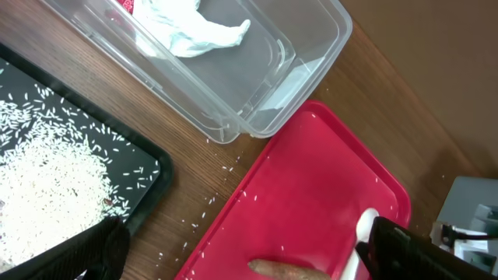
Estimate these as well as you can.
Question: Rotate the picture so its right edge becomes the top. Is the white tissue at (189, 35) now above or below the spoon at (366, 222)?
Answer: below

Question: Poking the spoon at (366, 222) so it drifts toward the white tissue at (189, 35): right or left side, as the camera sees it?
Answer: right

